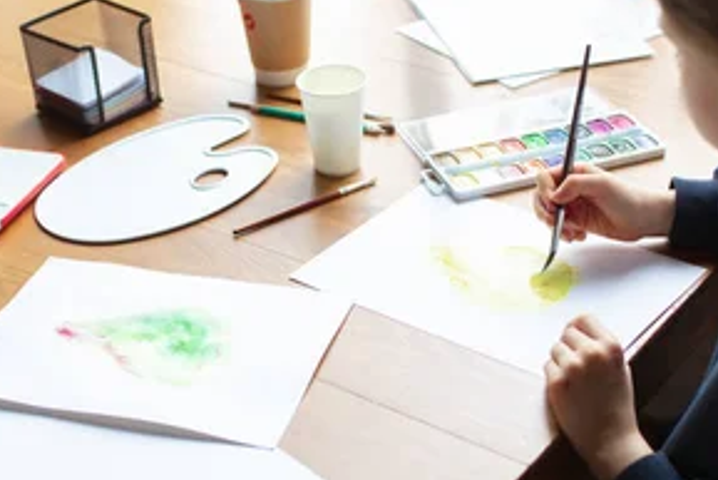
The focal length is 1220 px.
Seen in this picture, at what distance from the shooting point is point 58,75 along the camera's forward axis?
1271mm

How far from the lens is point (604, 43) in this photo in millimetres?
1363

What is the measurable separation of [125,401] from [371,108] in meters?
0.49

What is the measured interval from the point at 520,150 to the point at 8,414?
1.78 feet

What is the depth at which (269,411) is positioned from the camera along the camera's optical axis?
87cm

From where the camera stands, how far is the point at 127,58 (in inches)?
50.6

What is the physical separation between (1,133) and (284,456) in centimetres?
60

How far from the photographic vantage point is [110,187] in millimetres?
1156

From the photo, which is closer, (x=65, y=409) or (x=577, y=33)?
(x=65, y=409)

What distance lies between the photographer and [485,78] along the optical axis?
4.27 ft

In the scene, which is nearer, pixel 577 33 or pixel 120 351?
pixel 120 351

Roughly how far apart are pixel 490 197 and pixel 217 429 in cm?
39

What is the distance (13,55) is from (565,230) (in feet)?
2.36

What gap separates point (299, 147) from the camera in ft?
3.96

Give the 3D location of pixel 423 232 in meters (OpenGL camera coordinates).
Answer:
(0.06, 0.01, -1.06)

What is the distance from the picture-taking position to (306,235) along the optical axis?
3.51 ft

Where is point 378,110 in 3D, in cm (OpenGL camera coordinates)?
(2, 13, -126)

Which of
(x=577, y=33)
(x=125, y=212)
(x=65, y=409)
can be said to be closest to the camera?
(x=65, y=409)

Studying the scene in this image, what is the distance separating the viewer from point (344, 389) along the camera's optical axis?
0.89 m

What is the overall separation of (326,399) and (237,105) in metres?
0.49

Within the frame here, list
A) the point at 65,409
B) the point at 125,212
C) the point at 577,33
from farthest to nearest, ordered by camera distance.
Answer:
the point at 577,33, the point at 125,212, the point at 65,409

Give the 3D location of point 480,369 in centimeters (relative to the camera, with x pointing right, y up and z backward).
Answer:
(9, -10, -90)
